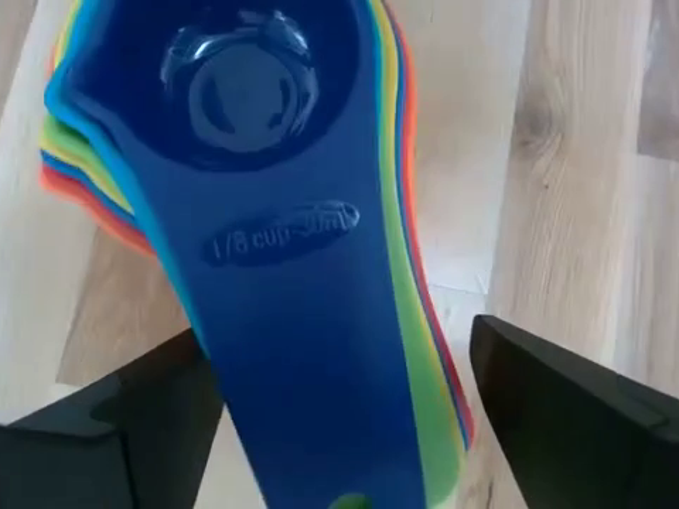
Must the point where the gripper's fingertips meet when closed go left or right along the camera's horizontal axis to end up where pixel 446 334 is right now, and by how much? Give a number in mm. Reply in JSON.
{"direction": "right", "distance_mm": 31}

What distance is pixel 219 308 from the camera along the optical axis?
0.083 meters

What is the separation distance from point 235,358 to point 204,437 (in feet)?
0.052

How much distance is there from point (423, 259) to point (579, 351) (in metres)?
0.057

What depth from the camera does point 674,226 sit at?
0.521ft

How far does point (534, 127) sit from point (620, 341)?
7.6cm

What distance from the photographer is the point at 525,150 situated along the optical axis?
0.161 meters

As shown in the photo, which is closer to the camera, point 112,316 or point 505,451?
point 505,451

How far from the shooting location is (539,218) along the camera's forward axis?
15.6cm

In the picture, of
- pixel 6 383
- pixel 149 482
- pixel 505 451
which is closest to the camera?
pixel 149 482

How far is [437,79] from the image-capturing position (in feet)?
0.536

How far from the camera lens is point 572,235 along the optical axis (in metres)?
0.156

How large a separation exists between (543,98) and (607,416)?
130 millimetres

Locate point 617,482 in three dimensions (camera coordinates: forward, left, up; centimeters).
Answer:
(6.5, -3.8, -3.1)

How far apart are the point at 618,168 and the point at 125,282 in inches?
6.72

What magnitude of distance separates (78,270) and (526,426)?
0.444ft

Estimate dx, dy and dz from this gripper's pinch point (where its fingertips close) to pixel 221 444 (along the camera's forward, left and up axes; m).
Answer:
(0.027, 0.039, -0.039)

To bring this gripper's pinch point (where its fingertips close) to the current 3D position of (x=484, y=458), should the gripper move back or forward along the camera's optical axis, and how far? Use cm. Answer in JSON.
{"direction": "forward", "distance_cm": 3.1}

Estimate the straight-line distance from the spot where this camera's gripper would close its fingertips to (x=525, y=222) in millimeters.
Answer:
81

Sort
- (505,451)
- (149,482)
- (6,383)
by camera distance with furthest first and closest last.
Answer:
1. (6,383)
2. (505,451)
3. (149,482)

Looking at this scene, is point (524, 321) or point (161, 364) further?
point (524, 321)

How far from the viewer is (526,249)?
15.4cm

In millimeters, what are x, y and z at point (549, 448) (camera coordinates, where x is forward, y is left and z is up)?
(78, -35, -33)

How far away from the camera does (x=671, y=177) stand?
16.2 cm

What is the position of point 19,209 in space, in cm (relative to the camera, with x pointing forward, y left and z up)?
(14.5, 10.8, 1.5)

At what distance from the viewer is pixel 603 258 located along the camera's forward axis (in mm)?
155

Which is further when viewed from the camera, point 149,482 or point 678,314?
point 678,314
